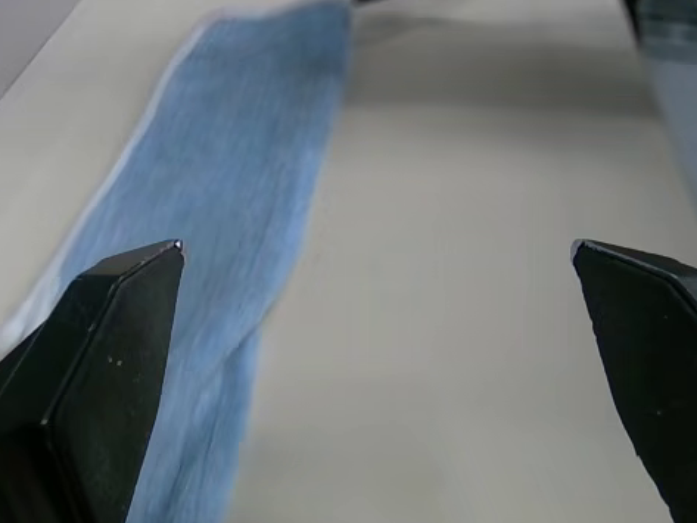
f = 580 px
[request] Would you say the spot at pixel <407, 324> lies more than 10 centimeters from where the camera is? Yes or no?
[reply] Yes
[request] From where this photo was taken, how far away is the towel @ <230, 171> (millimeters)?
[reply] The distance between the lens and the towel @ <230, 171> is 284 millimeters.
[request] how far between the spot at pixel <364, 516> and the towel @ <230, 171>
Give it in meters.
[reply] Going straight from the spot at pixel <364, 516> to the towel @ <230, 171> covers 0.170 meters.
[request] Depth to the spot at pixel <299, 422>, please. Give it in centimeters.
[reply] From the lens, the spot at pixel <299, 422> is about 20.7 centimeters away.
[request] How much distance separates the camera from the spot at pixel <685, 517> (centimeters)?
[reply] The camera sees the spot at pixel <685, 517> at a depth of 7.6 centimeters.
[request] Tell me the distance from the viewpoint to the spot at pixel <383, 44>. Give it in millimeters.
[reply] Measured from the camera, the spot at pixel <383, 44> is 346 millimeters away.
